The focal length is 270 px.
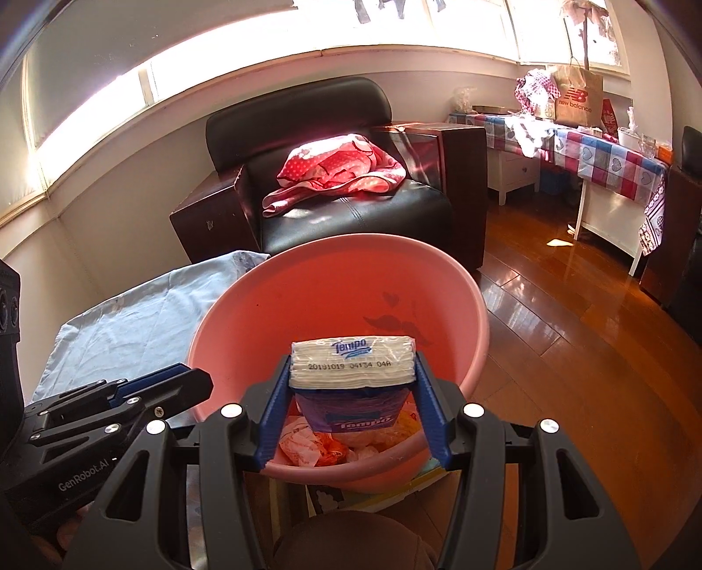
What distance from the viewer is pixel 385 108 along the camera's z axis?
3.270 feet

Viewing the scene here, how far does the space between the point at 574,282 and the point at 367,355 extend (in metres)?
1.091

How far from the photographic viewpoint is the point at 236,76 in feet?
2.718

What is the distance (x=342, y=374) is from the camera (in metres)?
0.107

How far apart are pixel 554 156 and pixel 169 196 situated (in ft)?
5.899

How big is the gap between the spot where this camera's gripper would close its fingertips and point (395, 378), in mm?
29

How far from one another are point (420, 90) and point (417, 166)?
838mm

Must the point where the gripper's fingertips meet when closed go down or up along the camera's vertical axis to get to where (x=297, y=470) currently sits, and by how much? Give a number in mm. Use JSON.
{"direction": "down", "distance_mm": 48}

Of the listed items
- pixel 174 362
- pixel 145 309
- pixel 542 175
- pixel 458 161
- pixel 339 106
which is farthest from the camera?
pixel 542 175

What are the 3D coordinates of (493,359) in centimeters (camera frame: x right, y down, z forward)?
(39.5, 19.6, 66.3)

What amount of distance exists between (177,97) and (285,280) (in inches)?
46.16

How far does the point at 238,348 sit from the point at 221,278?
5.29 inches

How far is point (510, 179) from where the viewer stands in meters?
1.283

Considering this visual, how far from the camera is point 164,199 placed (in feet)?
3.327

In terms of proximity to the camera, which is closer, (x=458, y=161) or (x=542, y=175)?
(x=458, y=161)

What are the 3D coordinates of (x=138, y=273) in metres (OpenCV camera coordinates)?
(-1.159, -0.083, 1.134)

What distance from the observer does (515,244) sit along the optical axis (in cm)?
103.9

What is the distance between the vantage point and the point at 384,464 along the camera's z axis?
101 mm

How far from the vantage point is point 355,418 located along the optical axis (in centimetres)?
12.7

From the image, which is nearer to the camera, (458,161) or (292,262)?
(292,262)

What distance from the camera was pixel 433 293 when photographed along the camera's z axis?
0.236 meters

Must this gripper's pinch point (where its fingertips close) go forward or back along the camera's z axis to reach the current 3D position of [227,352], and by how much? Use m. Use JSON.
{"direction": "forward", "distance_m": 0.089}

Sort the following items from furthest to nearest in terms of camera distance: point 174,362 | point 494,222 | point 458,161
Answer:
point 494,222, point 458,161, point 174,362

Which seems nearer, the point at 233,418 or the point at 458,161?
the point at 233,418

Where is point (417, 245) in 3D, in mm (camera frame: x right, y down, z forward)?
(56, -38, 229)

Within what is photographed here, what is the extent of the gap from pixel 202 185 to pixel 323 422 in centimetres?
88.3

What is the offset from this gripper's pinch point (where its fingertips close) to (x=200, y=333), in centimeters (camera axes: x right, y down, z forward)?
(-12.6, 0.0, 6.7)
